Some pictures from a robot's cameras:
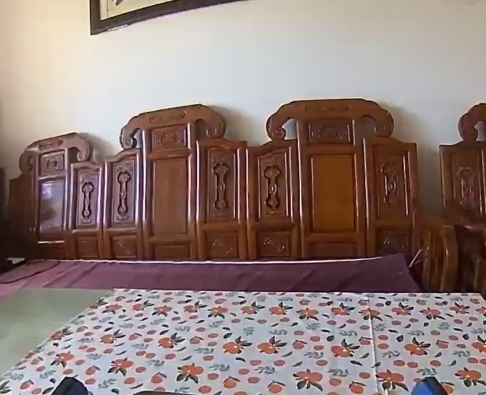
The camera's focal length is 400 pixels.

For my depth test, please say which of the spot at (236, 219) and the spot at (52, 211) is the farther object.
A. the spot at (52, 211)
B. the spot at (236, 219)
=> A
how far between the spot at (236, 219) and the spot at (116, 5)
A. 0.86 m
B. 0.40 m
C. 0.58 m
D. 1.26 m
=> D
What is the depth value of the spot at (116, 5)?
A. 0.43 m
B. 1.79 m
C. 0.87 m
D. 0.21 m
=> B
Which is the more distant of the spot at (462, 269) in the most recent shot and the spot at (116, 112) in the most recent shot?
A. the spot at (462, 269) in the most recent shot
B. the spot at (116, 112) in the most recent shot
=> B
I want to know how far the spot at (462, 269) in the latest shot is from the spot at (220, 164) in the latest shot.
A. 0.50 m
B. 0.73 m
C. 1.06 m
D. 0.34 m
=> C
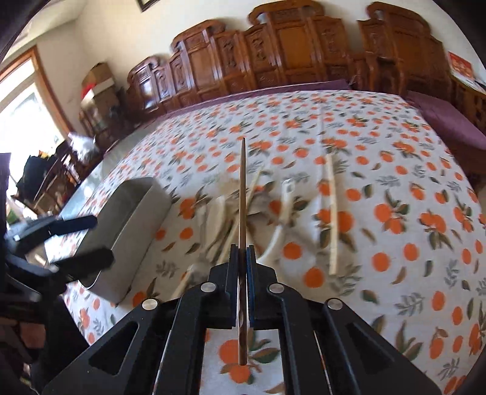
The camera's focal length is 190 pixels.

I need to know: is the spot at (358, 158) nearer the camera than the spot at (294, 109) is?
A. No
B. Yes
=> B
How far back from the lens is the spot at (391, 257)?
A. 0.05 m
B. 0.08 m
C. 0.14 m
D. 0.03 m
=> C
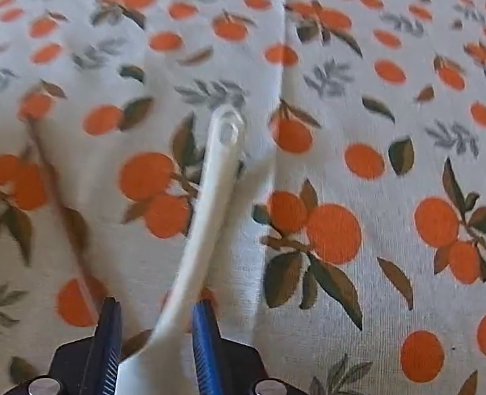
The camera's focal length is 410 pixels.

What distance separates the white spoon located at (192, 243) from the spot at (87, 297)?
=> 0.05 m
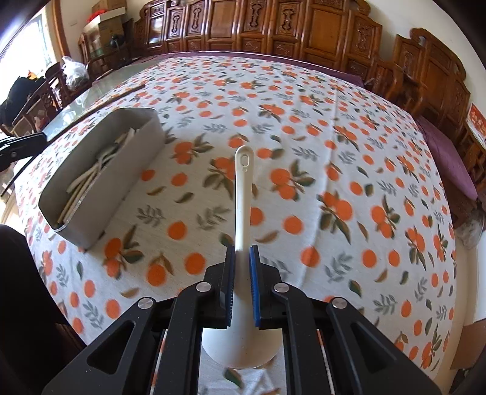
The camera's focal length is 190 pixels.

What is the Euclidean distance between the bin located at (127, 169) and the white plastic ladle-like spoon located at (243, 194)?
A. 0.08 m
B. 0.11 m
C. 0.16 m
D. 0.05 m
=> C
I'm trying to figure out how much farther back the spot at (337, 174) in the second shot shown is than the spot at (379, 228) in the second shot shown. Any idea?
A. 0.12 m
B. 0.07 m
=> B
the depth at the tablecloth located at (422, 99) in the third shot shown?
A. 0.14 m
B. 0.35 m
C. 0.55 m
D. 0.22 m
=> D
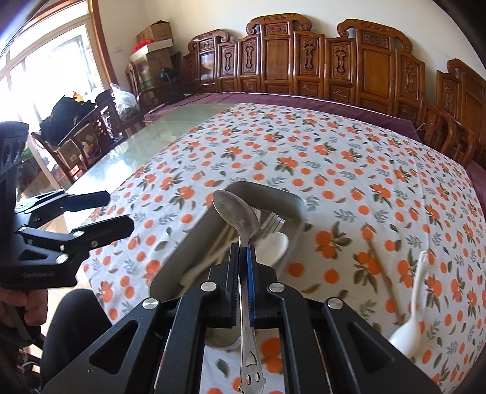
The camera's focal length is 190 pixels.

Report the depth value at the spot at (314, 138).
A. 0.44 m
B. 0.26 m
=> A
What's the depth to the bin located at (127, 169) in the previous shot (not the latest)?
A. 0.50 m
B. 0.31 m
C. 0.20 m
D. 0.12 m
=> C
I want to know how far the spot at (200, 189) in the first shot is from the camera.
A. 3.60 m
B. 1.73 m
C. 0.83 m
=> B
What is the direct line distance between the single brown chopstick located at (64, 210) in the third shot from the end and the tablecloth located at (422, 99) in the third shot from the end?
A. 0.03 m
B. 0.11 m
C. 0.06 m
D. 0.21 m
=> D
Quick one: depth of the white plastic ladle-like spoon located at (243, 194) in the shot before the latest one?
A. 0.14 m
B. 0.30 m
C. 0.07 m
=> A
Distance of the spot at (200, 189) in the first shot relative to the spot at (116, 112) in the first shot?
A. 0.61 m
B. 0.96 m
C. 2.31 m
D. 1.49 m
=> A
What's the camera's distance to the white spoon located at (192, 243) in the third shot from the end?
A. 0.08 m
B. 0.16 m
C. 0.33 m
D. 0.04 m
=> B
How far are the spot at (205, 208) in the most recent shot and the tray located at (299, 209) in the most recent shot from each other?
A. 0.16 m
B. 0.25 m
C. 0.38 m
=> A
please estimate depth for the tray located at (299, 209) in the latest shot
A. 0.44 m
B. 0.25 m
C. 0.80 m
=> B
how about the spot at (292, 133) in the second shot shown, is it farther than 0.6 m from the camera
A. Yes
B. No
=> B
